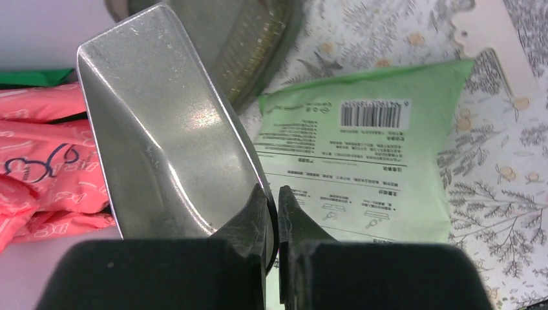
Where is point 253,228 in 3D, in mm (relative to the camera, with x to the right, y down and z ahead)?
(-7, 22, 88)

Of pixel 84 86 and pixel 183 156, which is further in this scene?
pixel 183 156

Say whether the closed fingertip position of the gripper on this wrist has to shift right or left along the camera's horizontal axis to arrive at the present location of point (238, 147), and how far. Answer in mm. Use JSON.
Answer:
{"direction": "left", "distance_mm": 19}

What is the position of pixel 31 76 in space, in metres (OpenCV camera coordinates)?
(-0.429, -0.143, 0.484)

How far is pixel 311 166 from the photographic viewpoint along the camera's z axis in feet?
1.05

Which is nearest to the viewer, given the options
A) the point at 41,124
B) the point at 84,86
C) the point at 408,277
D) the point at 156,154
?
the point at 408,277

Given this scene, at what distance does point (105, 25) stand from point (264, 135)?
443 millimetres

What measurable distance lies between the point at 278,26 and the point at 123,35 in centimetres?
23.3

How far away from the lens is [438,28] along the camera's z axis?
0.29 meters

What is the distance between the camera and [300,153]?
1.065 ft

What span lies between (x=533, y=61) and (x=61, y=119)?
71.3 cm

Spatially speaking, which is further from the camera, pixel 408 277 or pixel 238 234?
pixel 238 234

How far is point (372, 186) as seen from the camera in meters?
0.29

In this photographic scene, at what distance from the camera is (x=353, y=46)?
34.6cm

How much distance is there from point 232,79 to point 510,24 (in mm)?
300

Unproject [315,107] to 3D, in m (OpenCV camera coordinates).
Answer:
(0.045, -0.059, 0.323)

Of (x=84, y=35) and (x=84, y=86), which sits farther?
(x=84, y=35)

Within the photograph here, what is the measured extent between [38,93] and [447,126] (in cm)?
62.4

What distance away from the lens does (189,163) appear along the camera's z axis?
15.7 cm

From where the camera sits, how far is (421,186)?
262 mm

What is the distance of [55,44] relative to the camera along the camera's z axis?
1.697 feet

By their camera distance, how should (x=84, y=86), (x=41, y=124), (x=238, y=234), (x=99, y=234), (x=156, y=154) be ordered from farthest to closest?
(x=99, y=234) > (x=41, y=124) > (x=156, y=154) > (x=84, y=86) > (x=238, y=234)

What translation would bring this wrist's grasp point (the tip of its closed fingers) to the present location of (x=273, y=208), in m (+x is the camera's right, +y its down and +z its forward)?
(0.000, 0.002, -0.034)

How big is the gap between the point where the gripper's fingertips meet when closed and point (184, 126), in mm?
60

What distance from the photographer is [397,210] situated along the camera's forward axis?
0.28m

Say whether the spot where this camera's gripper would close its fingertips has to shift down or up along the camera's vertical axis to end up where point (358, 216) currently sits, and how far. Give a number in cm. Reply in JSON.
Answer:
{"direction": "down", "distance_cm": 4.3}

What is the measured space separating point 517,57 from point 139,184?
32.8 centimetres
